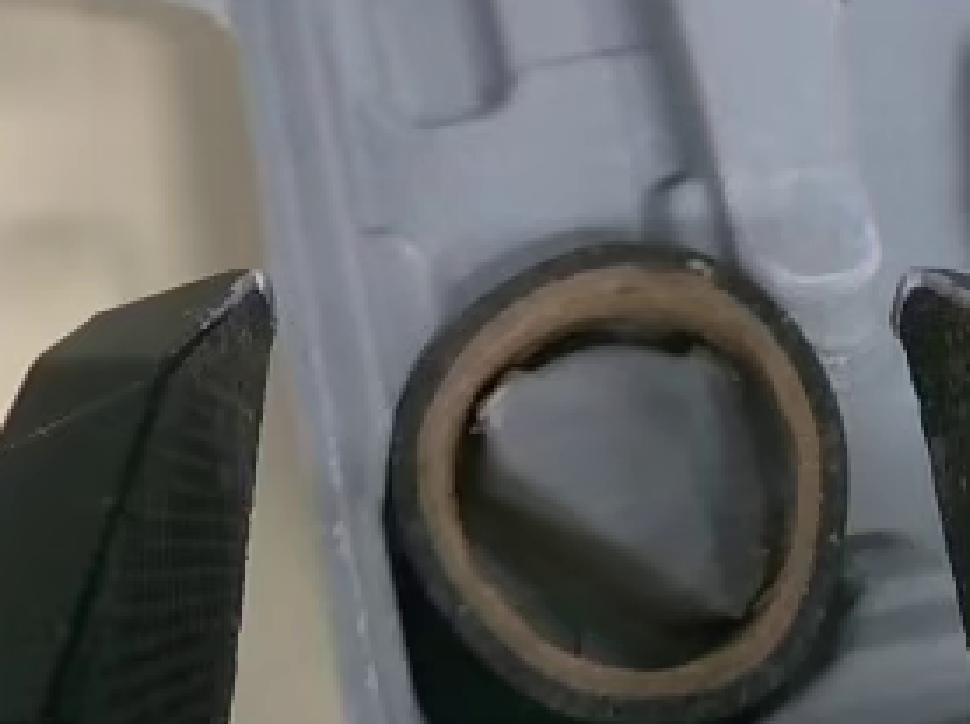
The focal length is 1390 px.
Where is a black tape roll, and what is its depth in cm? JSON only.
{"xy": [520, 704], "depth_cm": 11.9}
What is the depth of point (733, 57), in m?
0.139
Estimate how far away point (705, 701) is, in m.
0.115
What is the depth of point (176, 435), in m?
0.078
